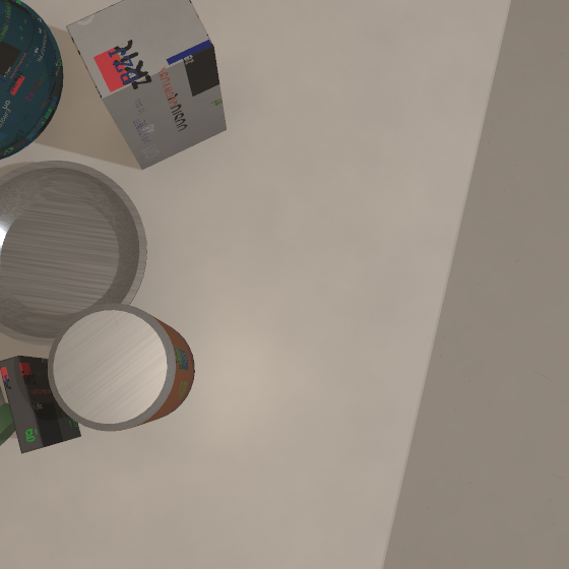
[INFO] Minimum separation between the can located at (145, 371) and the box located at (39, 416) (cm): 1.8
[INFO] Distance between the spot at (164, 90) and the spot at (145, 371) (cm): 15.3
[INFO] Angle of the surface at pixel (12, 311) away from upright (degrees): 53
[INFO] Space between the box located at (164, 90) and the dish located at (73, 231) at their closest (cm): 2.0
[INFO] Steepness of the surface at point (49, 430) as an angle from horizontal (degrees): 90
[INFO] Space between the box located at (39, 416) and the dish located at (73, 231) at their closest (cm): 0.9
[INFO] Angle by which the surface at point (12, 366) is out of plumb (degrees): 90
